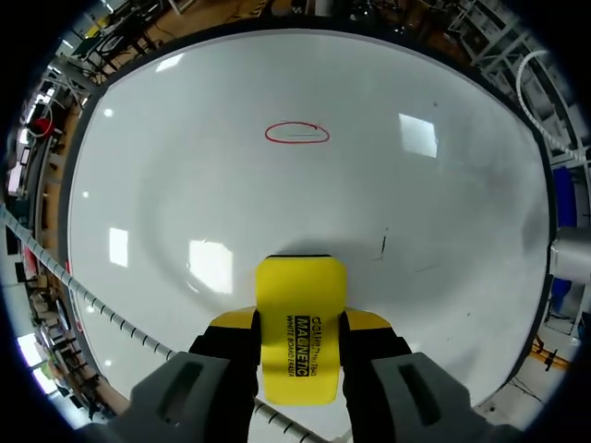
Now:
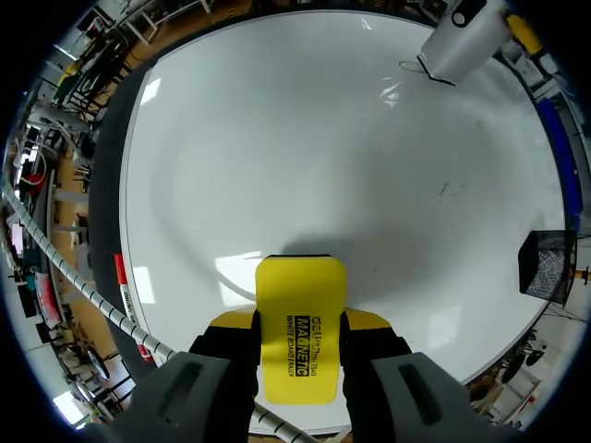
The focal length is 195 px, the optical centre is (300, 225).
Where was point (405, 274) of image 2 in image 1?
hidden
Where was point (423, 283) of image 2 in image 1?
hidden
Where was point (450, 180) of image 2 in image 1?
hidden
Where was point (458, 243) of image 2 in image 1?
hidden
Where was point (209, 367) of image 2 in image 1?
on the gripper
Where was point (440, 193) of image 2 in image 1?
hidden
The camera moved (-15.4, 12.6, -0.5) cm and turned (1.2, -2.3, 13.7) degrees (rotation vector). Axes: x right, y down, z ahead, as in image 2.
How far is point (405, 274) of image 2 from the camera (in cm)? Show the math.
Same point in image 1: hidden, so can't triangulate
Depth by eye: about 13.9 cm
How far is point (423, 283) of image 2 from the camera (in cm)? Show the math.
Same point in image 1: hidden, so can't triangulate
Depth by eye: about 13.8 cm
